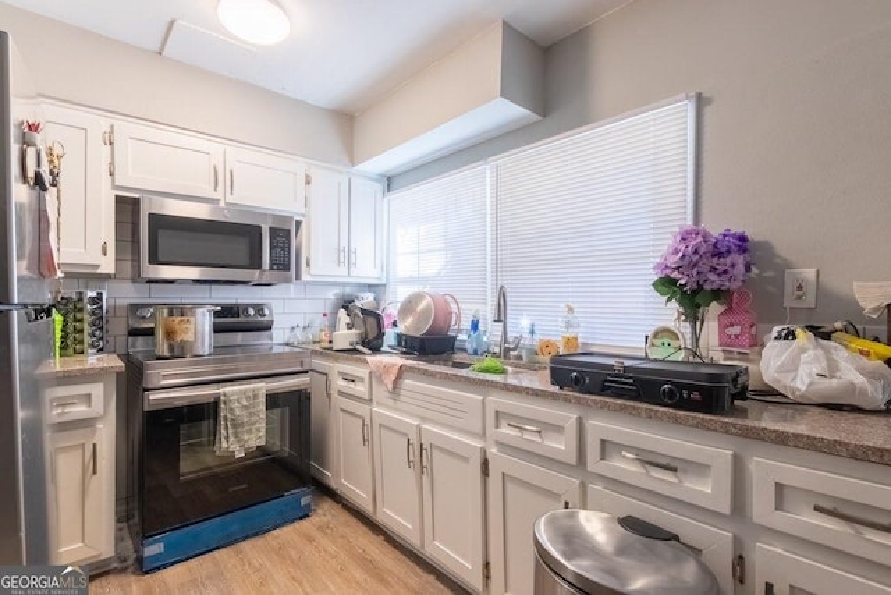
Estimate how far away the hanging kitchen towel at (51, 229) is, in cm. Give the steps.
Endpoints: (45, 190), (52, 279)
Actual size ≈ 22.8 cm
Size in pixels = √((52 − 45)² + (279 − 190)²) = 89 px
Focal length ≈ 440 px
Distance from the camera = focal length × actual size / size in pixels = 440 × 22.8 / 89 = 112.7 cm
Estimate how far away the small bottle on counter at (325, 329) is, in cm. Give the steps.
Endpoints: (326, 311), (324, 347)
Actual size ≈ 24.6 cm
Size in pixels = √((326 − 324)² + (347 − 311)²) = 36 px
Distance from the camera = focal length × actual size / size in pixels = 440 × 24.6 / 36 = 300.7 cm
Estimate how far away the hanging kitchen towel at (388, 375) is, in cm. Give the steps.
Endpoints: (366, 361), (405, 361)
Actual size ≈ 18.0 cm
Size in pixels = 405 − 366 = 39 px
Distance from the camera = focal length × actual size / size in pixels = 440 × 18.0 / 39 = 203.1 cm
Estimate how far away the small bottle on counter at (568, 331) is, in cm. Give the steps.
Endpoints: (568, 303), (568, 353)
Actual size ≈ 23.4 cm
Size in pixels = 353 − 303 = 50 px
Distance from the camera = focal length × actual size / size in pixels = 440 × 23.4 / 50 = 205.9 cm
